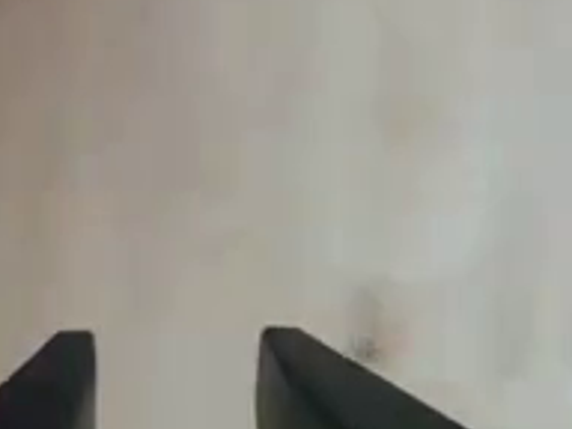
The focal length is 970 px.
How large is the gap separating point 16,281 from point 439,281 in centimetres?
13.7

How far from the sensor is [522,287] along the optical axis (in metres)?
0.342

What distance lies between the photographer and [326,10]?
0.299 metres

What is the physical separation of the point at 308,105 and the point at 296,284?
5.7 centimetres

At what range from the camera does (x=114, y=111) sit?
0.287 meters

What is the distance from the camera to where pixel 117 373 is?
12.08 inches

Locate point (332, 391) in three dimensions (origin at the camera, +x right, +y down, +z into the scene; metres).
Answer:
(0.004, 0.016, 0.089)

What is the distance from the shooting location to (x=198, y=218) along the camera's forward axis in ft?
0.993

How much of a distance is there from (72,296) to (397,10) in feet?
0.433

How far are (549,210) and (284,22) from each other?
109 millimetres

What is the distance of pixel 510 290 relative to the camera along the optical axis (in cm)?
34.1

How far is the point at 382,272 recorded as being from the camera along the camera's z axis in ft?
1.067

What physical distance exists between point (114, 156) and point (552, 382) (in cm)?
17.0

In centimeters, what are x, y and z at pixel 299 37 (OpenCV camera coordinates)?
(0.3, -5.3, 29.8)

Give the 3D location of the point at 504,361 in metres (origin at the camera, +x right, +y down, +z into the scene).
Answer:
(0.070, 0.049, 0.346)

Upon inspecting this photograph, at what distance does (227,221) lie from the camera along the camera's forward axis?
30.6 cm

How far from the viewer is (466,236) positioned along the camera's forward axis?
0.331 meters
